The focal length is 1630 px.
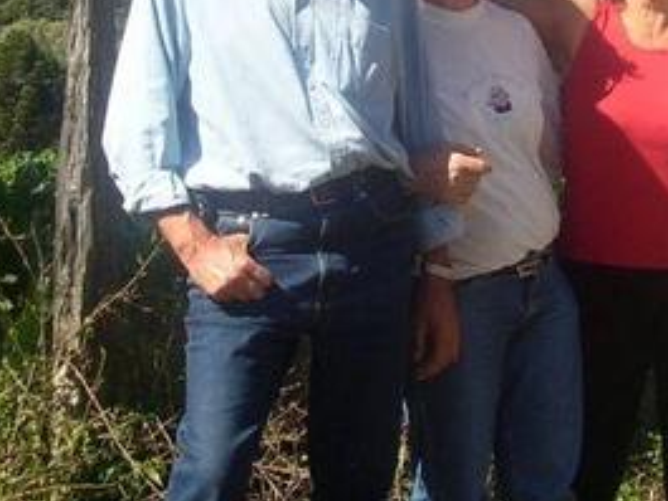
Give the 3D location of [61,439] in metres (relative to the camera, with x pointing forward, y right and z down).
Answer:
(3.71, -0.62, 0.43)

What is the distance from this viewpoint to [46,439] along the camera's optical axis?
12.2 ft

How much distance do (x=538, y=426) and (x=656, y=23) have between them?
928mm

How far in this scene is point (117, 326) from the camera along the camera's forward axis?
391cm

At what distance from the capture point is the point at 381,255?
3045 millimetres

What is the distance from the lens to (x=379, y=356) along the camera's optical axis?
10.1 ft

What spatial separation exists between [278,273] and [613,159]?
950mm

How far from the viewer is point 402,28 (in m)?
3.14

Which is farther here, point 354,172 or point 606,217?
point 606,217

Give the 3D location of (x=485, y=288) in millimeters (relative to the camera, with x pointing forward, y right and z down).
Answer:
(3401, 315, 79)

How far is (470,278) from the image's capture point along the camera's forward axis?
339 cm

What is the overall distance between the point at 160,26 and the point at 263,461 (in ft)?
4.37

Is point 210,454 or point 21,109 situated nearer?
point 210,454

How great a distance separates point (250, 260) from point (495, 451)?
3.14 ft

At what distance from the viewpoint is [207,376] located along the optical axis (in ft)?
9.82

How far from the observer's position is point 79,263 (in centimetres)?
386

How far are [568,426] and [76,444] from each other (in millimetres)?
1101

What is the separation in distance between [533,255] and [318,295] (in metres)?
0.66

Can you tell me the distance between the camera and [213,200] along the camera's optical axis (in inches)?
118

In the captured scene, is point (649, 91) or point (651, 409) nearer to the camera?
point (649, 91)

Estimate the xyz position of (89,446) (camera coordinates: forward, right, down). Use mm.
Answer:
(3731, -556, 447)

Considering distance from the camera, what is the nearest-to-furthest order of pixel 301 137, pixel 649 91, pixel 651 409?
pixel 301 137 < pixel 649 91 < pixel 651 409

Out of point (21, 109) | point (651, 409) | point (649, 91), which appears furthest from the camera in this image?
point (21, 109)
